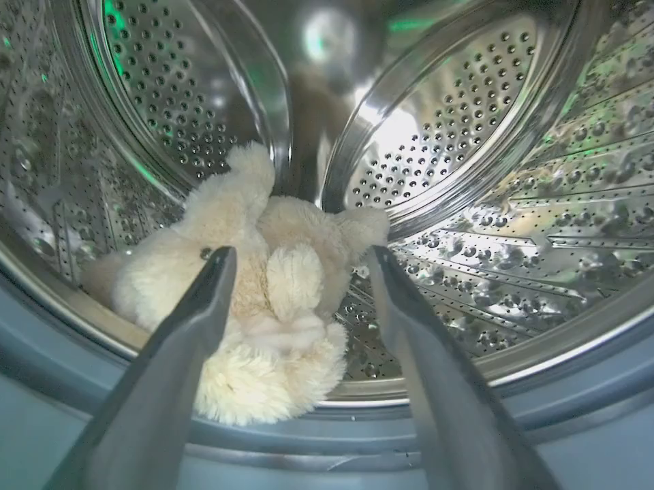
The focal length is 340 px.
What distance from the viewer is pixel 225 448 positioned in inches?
6.37

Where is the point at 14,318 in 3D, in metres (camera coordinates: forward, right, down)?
(0.113, -0.115, 0.027)

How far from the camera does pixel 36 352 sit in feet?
0.380

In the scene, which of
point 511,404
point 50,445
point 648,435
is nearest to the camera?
point 50,445

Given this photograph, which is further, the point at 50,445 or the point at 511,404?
the point at 511,404

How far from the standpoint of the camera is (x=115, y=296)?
16.4 centimetres

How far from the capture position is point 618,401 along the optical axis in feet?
0.510

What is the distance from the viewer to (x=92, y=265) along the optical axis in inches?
6.47

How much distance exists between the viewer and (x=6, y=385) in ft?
0.333

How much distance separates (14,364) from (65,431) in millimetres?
30

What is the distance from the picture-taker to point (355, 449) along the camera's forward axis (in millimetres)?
181

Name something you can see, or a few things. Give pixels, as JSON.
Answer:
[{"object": "plush toy", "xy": [256, 300]}]

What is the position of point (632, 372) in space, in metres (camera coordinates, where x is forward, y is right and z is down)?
(0.157, 0.142, 0.059)

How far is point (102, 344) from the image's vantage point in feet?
0.473

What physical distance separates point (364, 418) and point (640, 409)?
0.423 feet

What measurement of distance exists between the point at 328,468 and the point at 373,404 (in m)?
0.044

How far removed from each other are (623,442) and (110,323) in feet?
0.777
